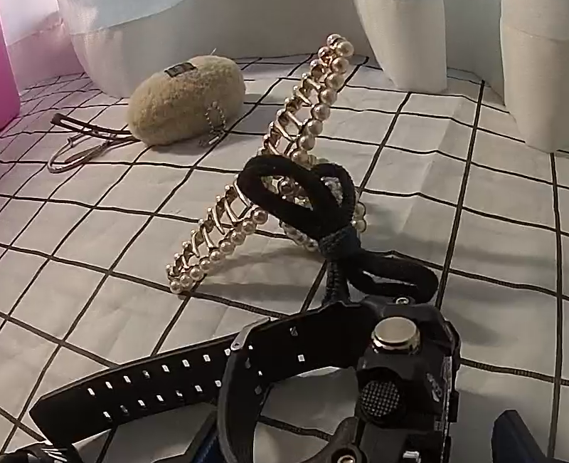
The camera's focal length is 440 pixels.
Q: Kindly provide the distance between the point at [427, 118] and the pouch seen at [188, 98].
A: My estimate is 14.0 cm.
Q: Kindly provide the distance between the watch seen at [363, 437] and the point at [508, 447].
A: My estimate is 4.4 cm.
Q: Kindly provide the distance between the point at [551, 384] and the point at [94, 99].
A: My estimate is 40.4 cm.
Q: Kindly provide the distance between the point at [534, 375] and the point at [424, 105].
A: My estimate is 18.9 cm.
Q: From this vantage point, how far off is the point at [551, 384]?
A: It's 11.9 cm away.
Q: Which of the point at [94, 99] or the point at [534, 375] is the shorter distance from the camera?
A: The point at [534, 375], I think.
